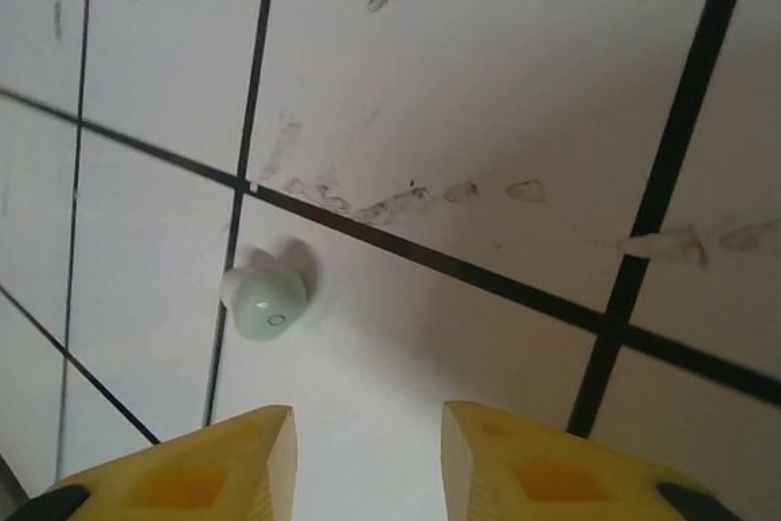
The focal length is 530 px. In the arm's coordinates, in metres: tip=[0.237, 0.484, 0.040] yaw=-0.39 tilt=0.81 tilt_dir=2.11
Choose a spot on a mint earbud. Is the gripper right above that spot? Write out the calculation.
Mint earbud: pixel (266, 296)
Where the gripper would land: (441, 396)
Gap right in the image: about -0.038 m
Gap up in the image: about 0.020 m
Image right, in the arm's axes = (cos(yaw), sin(yaw)) = (cos(-0.39), sin(-0.39)) = (0.925, -0.380)
Image up, in the arm's axes = (-sin(yaw), cos(yaw)) = (0.380, 0.925)
Move = gap right * image right + gap up * image up = -0.038 * (0.925, -0.380) + 0.020 * (0.380, 0.925) = (-0.028, 0.033) m
Target = tip + move = (0.237, 0.484) + (-0.028, 0.033) = (0.209, 0.517) m
Length of the move = sqrt((-0.028)^2 + 0.033^2) = 0.043 m
Lined up (within 0.02 m)? 0.043 >= 0.02, so no
